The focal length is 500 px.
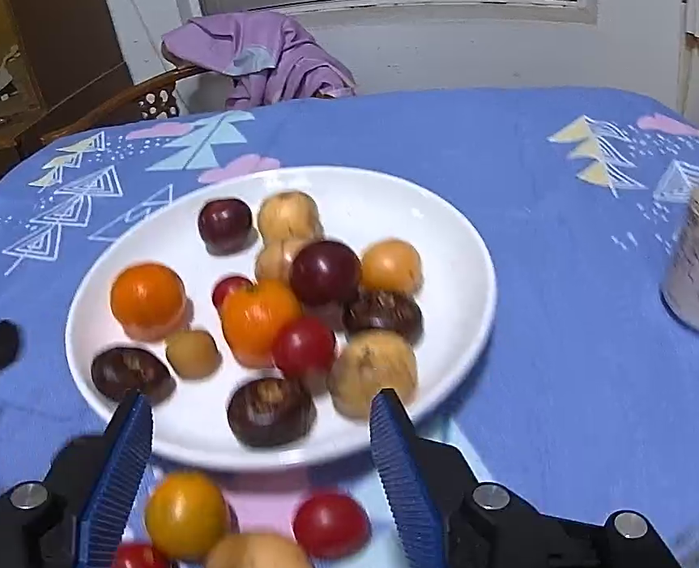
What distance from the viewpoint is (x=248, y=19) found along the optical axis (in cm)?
101.3

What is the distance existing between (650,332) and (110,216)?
0.460m

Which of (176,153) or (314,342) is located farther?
(176,153)

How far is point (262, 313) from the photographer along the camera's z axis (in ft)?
0.838

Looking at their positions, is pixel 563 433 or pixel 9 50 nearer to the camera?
pixel 563 433

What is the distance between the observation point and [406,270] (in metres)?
0.292

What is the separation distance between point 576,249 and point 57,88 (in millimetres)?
1253

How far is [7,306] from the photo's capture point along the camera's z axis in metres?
0.347

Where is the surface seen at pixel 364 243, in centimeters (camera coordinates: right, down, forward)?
(1.1, -2.9, 35.4)

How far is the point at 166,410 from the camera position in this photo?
249 millimetres

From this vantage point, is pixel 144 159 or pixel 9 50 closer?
pixel 144 159

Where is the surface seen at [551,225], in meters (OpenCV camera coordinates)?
(0.155, -0.043, 0.358)

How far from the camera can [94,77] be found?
1.192 m

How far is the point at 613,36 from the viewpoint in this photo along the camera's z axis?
1115mm

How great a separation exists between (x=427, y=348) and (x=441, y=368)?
0.028 meters

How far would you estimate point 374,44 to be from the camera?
1.252 m

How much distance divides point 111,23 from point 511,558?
1.600m
